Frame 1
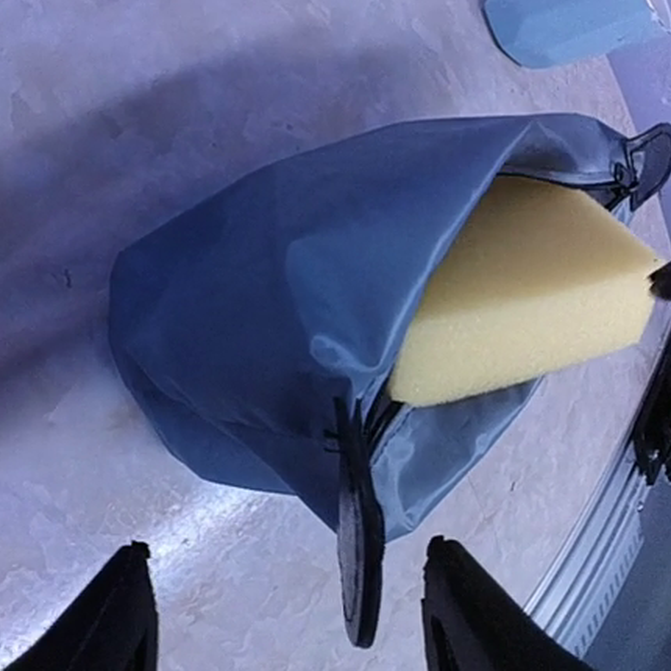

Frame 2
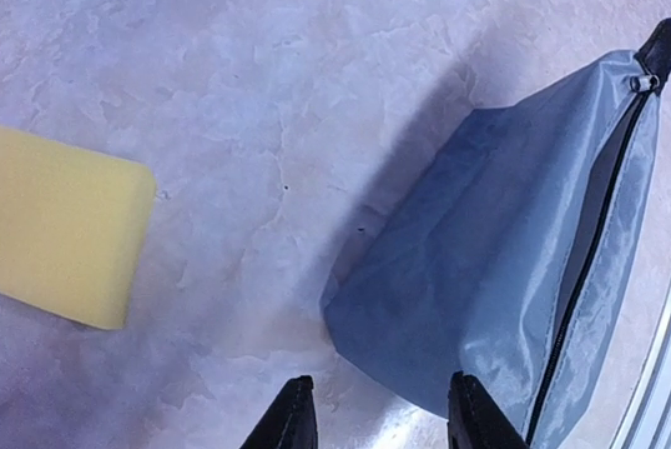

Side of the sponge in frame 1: right.
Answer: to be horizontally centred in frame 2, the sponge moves right.
